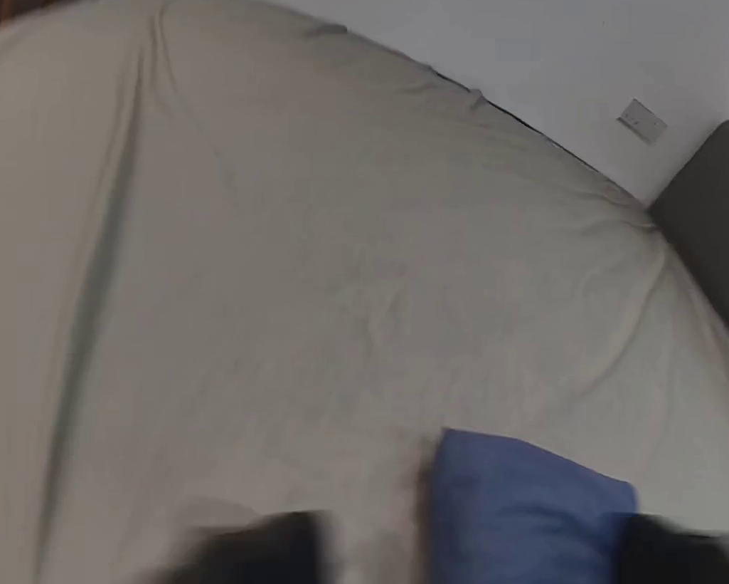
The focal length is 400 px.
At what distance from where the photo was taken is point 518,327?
422 mm

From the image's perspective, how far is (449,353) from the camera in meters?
0.355

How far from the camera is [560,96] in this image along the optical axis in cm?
115.8

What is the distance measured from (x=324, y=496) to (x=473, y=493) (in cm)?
9.1

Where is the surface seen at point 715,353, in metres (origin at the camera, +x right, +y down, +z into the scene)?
(0.798, 0.127, 0.676)

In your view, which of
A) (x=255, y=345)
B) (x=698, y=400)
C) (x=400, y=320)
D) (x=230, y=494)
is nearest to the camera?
(x=230, y=494)

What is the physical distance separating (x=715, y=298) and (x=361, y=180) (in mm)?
1022

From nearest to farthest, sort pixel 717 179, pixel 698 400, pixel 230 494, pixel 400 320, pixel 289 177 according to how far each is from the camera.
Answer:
1. pixel 230 494
2. pixel 400 320
3. pixel 289 177
4. pixel 698 400
5. pixel 717 179

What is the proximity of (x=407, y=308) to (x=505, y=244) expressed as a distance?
0.241 metres

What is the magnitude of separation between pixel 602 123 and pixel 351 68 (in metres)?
0.930

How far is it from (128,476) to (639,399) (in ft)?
1.800

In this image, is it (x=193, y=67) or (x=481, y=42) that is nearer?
(x=193, y=67)

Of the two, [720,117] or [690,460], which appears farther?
[720,117]

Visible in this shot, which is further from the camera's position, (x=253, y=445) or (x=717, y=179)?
(x=717, y=179)

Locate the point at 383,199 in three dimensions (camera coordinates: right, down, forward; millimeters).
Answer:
(20, -111, 484)

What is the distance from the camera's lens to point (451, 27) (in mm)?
1108

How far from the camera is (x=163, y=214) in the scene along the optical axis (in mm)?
331

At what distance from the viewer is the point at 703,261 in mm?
914

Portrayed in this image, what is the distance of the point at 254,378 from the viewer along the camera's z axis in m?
0.268

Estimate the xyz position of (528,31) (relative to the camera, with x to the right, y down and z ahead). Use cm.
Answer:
(45.6, -84.8, 105.5)

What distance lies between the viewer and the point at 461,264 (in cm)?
45.9

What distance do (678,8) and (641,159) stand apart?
589 millimetres

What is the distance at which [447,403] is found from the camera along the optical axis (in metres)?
0.316
